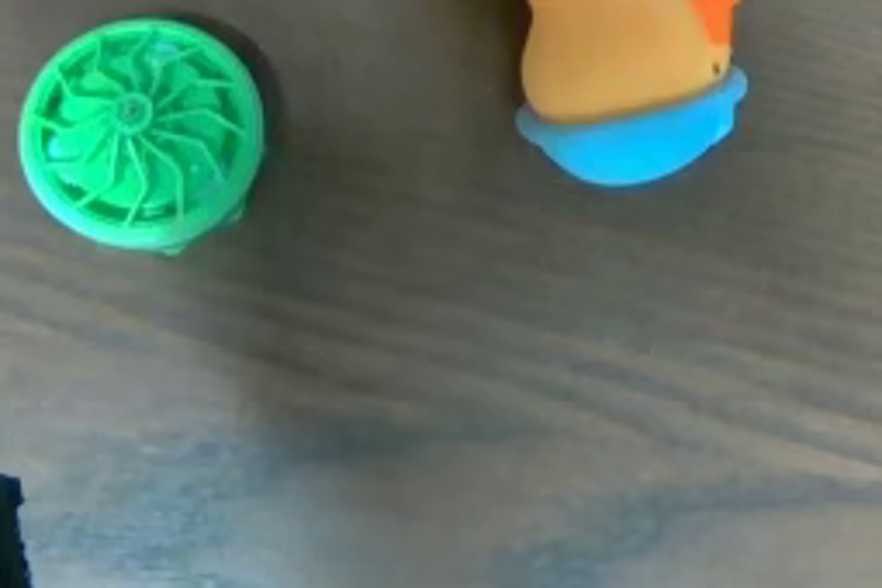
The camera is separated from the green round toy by 244 mm.
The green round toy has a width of 51 mm.
